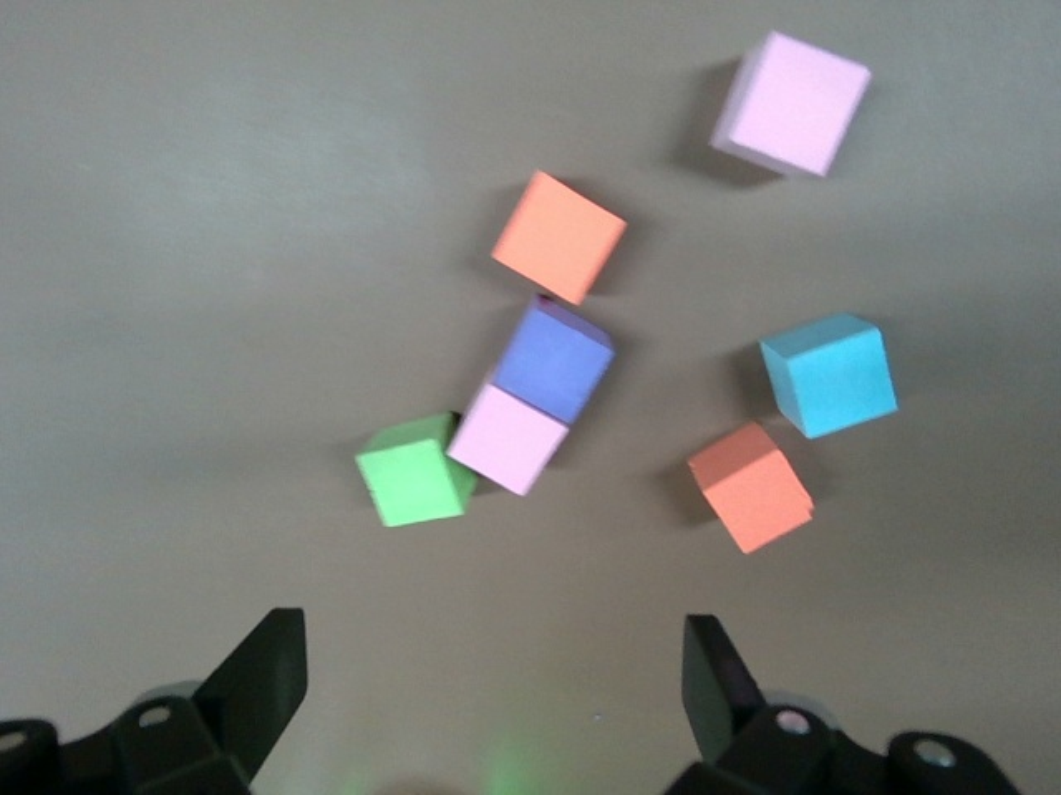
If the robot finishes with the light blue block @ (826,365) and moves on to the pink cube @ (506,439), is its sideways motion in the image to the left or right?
left
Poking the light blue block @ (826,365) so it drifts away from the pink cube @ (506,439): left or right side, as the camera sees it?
left
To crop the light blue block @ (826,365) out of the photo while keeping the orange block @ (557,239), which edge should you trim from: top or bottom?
bottom
